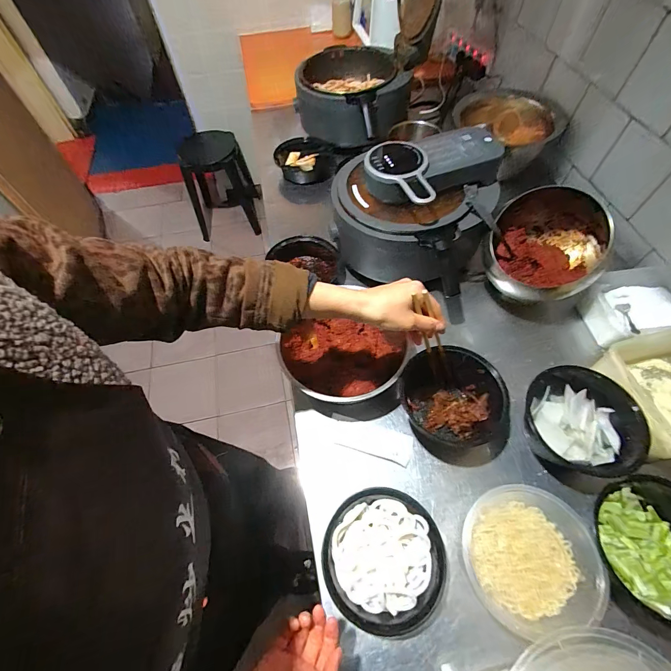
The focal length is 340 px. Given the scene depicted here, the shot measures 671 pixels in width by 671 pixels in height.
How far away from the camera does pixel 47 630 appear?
0.477ft

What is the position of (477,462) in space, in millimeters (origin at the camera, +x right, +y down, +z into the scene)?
(239, 214, 574)

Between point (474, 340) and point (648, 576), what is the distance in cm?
42.3

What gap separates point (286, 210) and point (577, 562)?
2.129m

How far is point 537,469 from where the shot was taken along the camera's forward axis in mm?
572

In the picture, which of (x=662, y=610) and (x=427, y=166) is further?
(x=427, y=166)

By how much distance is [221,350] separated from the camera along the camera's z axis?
167.3 cm

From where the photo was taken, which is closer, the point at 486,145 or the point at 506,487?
the point at 506,487

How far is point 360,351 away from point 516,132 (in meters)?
0.808

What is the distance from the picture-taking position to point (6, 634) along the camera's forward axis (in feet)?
0.443

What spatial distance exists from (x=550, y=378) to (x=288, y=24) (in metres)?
1.693

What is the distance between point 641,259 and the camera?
76.0 centimetres

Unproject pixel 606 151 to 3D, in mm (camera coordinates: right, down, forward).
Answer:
(641, -435, 805)

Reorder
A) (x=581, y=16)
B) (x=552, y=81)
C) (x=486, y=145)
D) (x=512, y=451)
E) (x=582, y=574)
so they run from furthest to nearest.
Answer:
(x=552, y=81) → (x=581, y=16) → (x=486, y=145) → (x=512, y=451) → (x=582, y=574)

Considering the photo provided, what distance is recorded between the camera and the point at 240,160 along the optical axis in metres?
1.885

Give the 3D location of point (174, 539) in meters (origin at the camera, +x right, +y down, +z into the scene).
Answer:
(-0.104, 0.132, 0.220)

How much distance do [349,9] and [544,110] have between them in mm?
996

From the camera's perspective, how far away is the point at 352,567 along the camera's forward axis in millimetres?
483

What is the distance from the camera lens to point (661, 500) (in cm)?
48.2

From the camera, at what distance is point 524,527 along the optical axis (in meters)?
0.480

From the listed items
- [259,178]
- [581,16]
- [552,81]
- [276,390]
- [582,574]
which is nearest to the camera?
[582,574]

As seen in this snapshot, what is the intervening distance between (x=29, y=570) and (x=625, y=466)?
0.657 m
